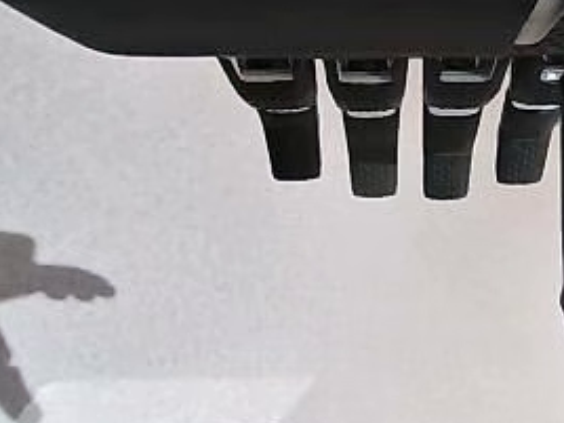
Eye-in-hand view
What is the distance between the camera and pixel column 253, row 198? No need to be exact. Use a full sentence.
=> Looking through the camera, pixel column 253, row 198 is about 834 mm away.
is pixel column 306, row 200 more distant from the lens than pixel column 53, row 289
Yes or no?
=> Yes.
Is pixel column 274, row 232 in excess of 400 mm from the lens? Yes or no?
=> Yes.
